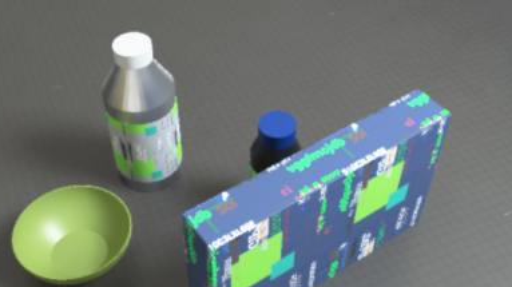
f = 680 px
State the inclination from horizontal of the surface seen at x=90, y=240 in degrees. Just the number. 0
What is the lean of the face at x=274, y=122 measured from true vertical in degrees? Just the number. 90
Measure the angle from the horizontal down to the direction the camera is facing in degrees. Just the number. 46
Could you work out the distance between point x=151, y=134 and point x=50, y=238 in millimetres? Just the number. 125
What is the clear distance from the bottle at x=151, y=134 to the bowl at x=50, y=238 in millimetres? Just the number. 33
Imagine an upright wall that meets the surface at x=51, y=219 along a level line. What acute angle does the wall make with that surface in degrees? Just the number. 42
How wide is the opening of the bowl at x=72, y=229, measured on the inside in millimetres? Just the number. 93
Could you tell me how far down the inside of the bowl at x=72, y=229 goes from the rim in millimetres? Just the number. 32
